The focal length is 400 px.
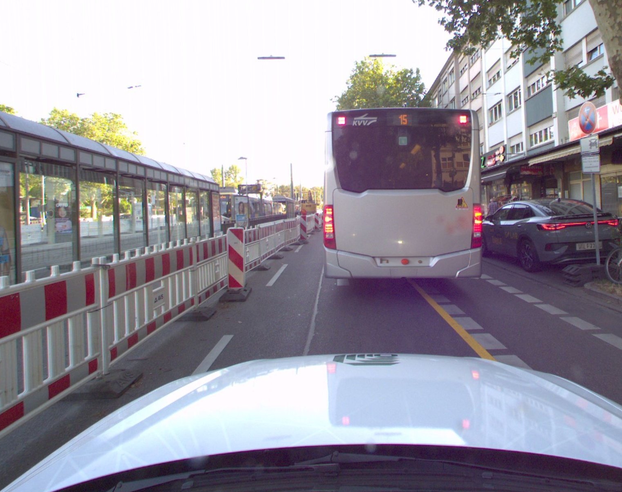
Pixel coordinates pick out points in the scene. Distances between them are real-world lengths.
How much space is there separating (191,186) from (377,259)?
373 inches

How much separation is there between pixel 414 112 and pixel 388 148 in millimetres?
713

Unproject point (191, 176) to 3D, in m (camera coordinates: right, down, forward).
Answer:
(-4.04, -2.43, 14.14)

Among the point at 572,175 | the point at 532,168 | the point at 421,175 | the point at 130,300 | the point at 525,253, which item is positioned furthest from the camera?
the point at 532,168

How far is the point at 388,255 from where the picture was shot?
6.15 m

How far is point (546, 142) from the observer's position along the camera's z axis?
740 inches

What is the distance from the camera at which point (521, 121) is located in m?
21.9

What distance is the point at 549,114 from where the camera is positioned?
18.0m

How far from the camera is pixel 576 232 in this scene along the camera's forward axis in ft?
24.2

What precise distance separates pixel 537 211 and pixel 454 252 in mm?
3592

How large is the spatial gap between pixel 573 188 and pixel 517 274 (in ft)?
40.3

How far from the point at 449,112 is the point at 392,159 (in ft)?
3.81

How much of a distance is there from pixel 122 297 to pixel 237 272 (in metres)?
3.21

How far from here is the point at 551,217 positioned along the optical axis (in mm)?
7660

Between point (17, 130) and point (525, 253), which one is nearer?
point (17, 130)

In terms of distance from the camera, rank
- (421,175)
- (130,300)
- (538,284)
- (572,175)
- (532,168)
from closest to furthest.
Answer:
(130,300), (421,175), (538,284), (572,175), (532,168)

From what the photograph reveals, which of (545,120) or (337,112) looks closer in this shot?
(337,112)

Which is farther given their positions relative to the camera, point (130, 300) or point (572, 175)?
point (572, 175)

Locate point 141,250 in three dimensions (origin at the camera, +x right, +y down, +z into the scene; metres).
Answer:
(-1.74, 0.02, 4.44)

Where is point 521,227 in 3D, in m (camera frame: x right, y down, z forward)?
(4.85, -0.40, 8.54)

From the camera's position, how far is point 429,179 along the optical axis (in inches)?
233

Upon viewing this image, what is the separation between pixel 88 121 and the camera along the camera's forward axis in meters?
60.7

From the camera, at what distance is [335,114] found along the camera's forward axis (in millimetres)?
6052
